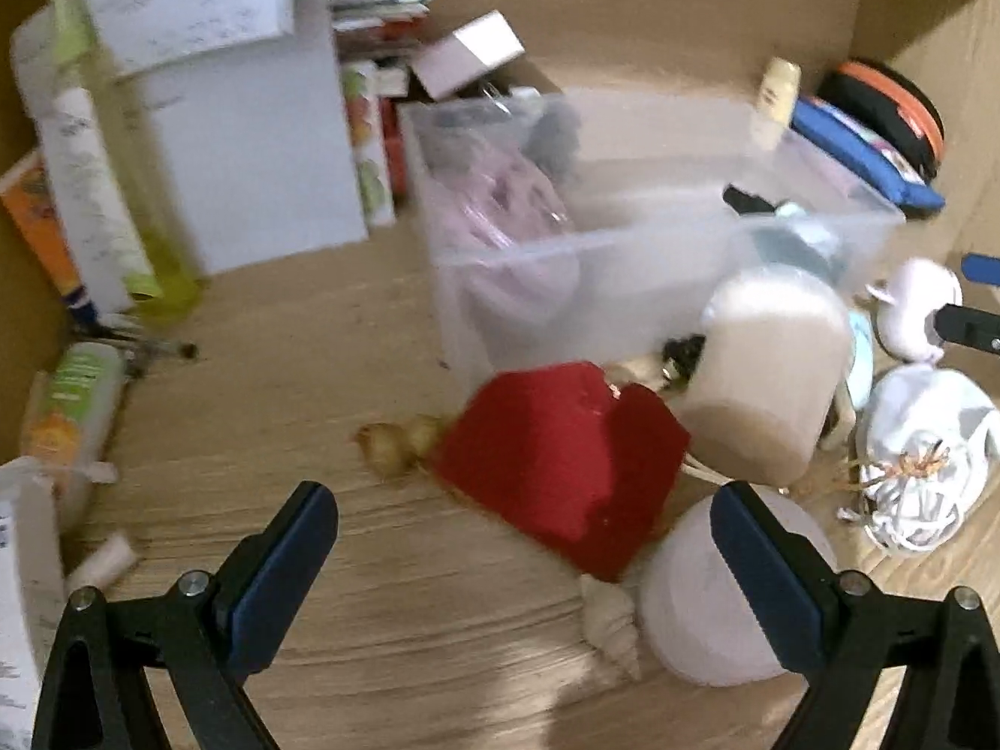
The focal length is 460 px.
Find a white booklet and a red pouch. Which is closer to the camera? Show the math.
White booklet: at (239, 95), depth: about 18.4 cm
Red pouch: at (561, 464), depth: about 14.5 cm
Comparison: 14.5 < 18.4
Closer: red pouch
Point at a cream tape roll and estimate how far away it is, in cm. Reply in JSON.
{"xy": [774, 366], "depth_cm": 13.6}
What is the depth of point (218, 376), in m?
0.197
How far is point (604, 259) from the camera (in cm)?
15.1
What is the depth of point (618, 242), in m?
0.146
